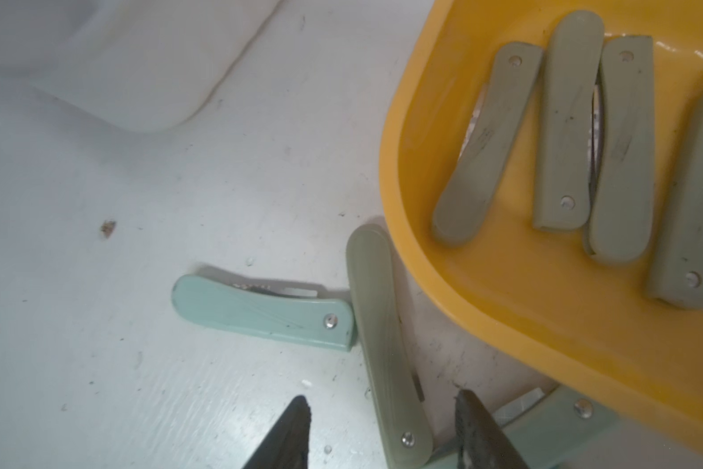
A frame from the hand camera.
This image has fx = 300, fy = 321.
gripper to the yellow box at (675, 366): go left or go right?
right
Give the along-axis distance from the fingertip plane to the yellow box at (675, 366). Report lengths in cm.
2.5 centimetres
